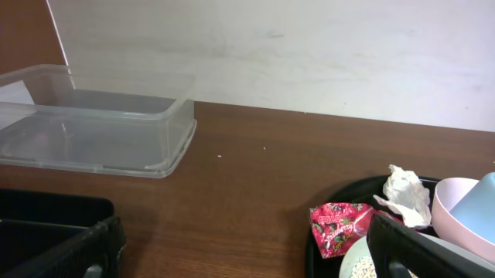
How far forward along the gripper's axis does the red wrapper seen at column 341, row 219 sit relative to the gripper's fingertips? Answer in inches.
Around 6 inches forward.
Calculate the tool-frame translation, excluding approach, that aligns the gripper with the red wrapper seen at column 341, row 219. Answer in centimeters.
You'd move 11 centimeters right and 15 centimeters down.
